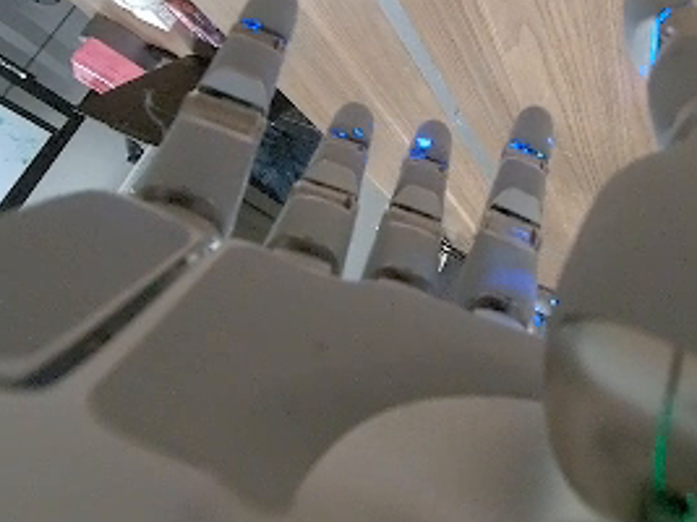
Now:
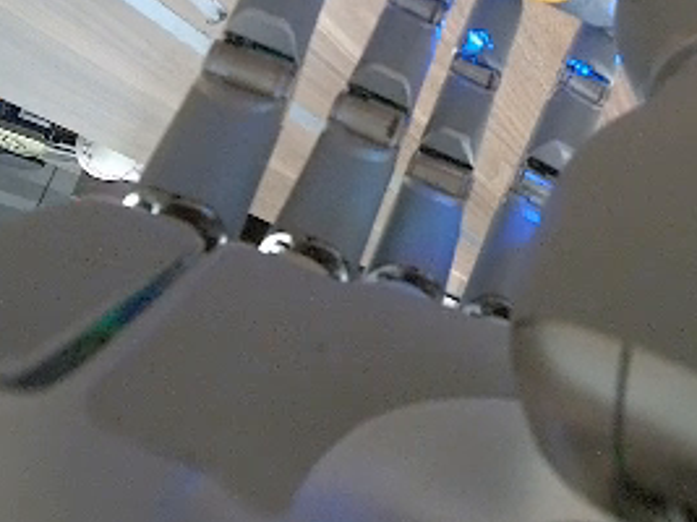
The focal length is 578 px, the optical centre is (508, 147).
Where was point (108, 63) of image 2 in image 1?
out of view
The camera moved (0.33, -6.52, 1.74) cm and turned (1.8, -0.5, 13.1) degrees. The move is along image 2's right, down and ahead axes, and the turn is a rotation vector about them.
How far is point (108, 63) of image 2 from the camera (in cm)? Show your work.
Same point in image 1: out of view, so can't triangulate
Depth ≈ 31.2 cm
